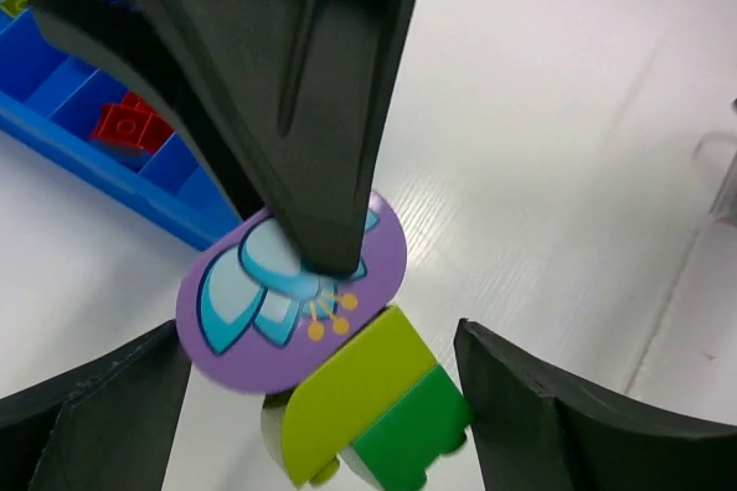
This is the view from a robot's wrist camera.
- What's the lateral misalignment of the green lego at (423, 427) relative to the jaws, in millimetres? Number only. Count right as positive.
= 26
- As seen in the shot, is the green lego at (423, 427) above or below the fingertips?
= below
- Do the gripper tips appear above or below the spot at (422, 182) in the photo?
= below
